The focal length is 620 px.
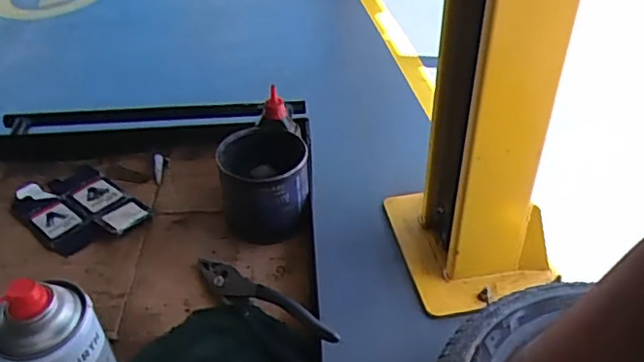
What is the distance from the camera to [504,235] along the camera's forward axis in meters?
1.62

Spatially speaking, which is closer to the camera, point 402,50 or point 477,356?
point 477,356

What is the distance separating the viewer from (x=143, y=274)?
2.215 ft

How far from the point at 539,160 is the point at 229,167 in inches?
42.83

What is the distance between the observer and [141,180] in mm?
811

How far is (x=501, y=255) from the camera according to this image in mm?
1653

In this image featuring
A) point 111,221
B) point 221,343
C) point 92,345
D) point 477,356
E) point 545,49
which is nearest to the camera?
point 92,345

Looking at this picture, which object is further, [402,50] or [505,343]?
[402,50]

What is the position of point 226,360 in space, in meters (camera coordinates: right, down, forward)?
(-0.089, 0.167, 0.576)

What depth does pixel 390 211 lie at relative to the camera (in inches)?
78.07

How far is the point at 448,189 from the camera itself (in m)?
1.77

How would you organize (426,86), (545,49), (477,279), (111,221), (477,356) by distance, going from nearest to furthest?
(111,221), (477,356), (545,49), (477,279), (426,86)

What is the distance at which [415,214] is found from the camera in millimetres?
2030

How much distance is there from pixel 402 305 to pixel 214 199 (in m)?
0.98

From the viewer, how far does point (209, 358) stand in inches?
22.82

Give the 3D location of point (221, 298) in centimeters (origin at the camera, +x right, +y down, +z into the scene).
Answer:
(-10.4, 12.2, 64.1)

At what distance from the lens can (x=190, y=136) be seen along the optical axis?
0.85 m

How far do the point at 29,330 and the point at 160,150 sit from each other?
500 mm

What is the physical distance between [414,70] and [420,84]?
0.08 meters

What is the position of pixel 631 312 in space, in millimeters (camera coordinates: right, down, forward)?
(194, 82, 386)

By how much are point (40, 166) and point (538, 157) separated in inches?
45.84

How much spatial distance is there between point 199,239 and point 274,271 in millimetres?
102

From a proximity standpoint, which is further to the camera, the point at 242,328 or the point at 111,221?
the point at 111,221
